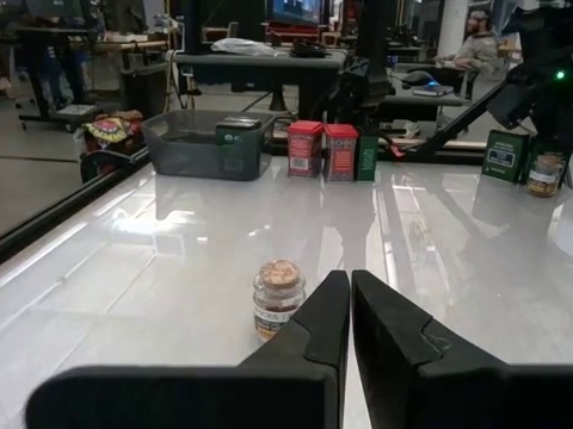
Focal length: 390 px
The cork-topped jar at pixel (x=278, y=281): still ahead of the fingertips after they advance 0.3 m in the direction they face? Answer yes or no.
no
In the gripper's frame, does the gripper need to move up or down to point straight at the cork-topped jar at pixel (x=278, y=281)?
down
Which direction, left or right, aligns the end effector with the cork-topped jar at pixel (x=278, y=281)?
left
